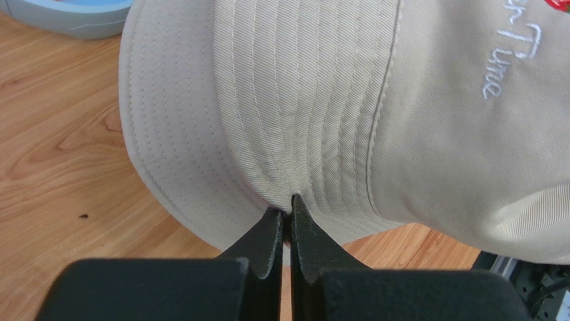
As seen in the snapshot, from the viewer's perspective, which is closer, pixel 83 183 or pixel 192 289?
pixel 192 289

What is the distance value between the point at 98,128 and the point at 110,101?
0.028 meters

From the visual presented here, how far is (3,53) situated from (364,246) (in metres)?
0.380

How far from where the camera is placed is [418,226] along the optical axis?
370mm

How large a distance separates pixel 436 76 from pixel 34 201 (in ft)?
0.972

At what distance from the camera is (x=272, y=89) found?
0.116 meters

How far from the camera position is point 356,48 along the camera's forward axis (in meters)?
0.114

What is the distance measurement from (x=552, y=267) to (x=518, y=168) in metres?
0.417

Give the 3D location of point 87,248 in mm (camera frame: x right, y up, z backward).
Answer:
(-159, -71, -257)

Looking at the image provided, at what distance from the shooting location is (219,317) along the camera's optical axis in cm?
3.1

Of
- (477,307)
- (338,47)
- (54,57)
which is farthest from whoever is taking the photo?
(54,57)

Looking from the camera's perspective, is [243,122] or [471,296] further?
[243,122]

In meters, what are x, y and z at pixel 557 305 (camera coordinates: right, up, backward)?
(0.343, -0.182, -0.394)

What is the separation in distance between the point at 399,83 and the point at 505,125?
0.127 ft

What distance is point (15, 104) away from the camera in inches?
10.59

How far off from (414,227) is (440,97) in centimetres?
28.4

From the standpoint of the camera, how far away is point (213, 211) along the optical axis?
165mm

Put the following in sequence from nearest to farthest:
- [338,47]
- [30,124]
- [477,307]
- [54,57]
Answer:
[477,307], [338,47], [30,124], [54,57]

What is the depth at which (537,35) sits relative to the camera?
108 millimetres

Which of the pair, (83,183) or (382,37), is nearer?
(382,37)

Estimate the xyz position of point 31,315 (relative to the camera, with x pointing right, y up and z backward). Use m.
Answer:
(-0.185, -0.113, -0.234)

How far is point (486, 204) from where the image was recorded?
11.4cm

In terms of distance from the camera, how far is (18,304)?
0.233m
